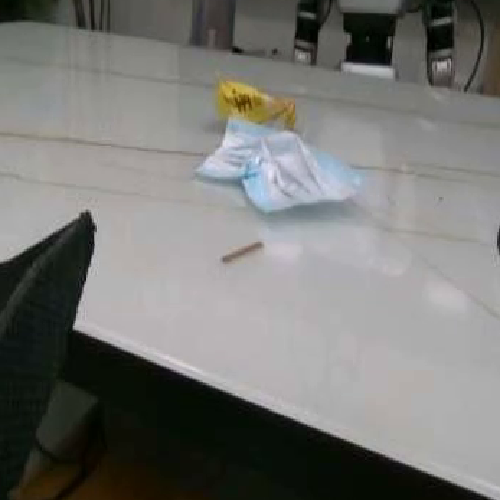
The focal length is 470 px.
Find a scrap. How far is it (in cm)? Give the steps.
Pixel: (250, 100)
Edge pixels: (215, 97), (294, 110)
Size in the image = √((294 − 215)² + (110 − 97)²) = 80 px
Physical size ≈ 8.7 cm
Depth = focal length × physical size / size in the image = 470 × 8.7 / 80 = 51.1 cm
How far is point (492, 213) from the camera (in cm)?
38.8
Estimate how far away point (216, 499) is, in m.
1.09
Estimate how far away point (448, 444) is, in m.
0.19
